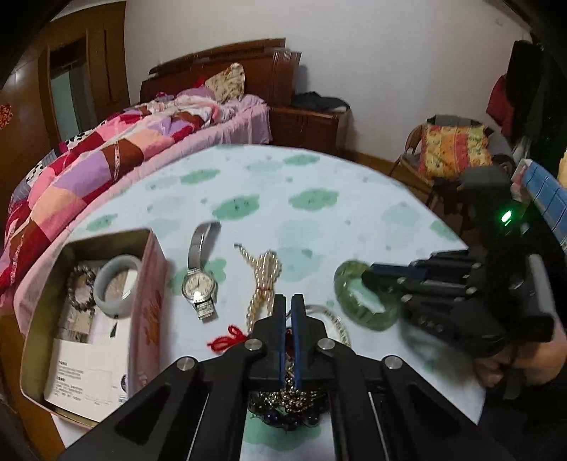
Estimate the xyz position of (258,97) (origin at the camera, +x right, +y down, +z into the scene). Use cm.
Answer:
(-22.0, -117.2, 145.0)

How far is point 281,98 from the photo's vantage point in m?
1.429

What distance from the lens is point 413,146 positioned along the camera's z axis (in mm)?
989

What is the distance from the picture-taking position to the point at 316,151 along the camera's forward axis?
1512 millimetres

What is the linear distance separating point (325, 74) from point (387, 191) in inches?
66.55

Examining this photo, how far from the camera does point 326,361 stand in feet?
0.244

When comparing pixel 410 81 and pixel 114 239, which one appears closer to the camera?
pixel 114 239

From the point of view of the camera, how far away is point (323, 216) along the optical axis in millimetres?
278

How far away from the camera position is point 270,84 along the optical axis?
137.8cm

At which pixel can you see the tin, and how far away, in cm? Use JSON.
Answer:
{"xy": [152, 284], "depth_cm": 17.4}

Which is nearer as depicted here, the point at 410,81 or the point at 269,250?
the point at 269,250

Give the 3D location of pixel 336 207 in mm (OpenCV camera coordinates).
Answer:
(69, -50, 290)

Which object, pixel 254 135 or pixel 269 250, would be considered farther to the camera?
pixel 254 135

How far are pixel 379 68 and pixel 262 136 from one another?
1111mm

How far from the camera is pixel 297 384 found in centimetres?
7.0

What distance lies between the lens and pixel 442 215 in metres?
0.784

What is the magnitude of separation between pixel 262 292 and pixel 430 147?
3.758 ft

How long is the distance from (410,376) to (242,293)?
0.167 m
